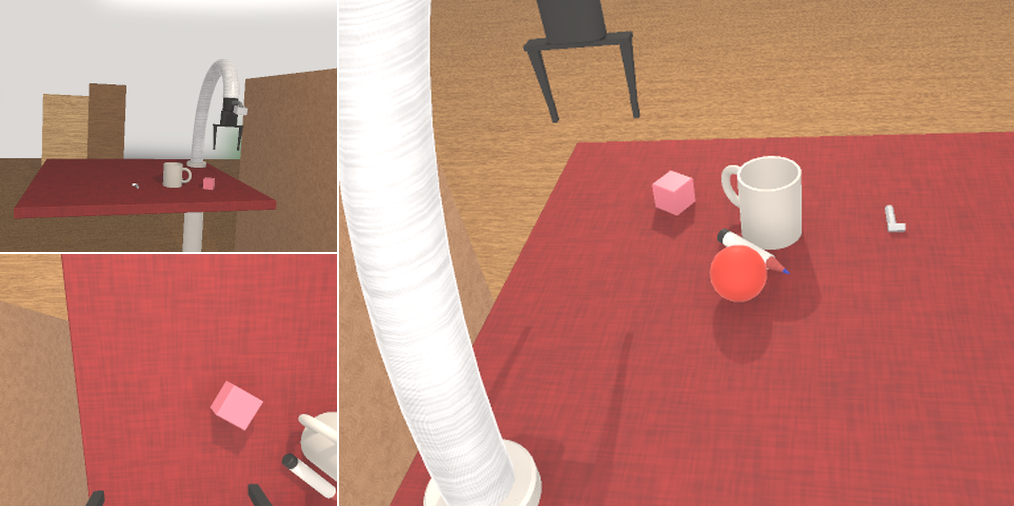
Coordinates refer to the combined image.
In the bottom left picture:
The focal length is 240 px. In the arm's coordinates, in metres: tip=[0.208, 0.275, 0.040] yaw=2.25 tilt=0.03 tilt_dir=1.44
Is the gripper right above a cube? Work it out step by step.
Cube: pixel (236, 406)
Going straight down, the gripper lands at: (171, 424)
Gap right in the image ≈ 0.065 m
Gap up in the image ≈ 0.028 m
Image right, in the arm's axes = (cos(yaw), sin(yaw)) = (cos(2.25), sin(2.25)) = (-0.628, 0.778)
Image up, in the arm's axes = (-sin(yaw), cos(yaw)) = (-0.778, -0.628)
Move = gap right * image right + gap up * image up = 0.065 * (-0.628, 0.778) + 0.028 * (-0.778, -0.628) = (-0.063, 0.033) m
New position = tip + move = (0.208, 0.275) + (-0.063, 0.033) = (0.145, 0.308) m
Length of the move = sqrt((-0.063)^2 + 0.033^2) = 0.071 m
Lined up (within 0.02 m)? 0.071 >= 0.02, so no
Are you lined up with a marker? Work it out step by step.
Marker: pixel (311, 476)
Going straight down, the gripper lands at: (171, 424)
Gap right in the image ≈ 0.160 m
Gap up in the image ≈ -0.064 m
Image right, in the arm's axes = (cos(yaw), sin(yaw)) = (cos(2.25), sin(2.25)) = (-0.628, 0.778)
Image up, in the arm's axes = (-sin(yaw), cos(yaw)) = (-0.778, -0.628)
Move = gap right * image right + gap up * image up = 0.160 * (-0.628, 0.778) + (-0.064) * (-0.778, -0.628) = (-0.051, 0.165) m
New position = tip + move = (0.208, 0.275) + (-0.051, 0.165) = (0.157, 0.440) m
Length of the move = sqrt((-0.051)^2 + 0.165^2) = 0.173 m
Lined up (within 0.02 m)? 0.173 >= 0.02, so no
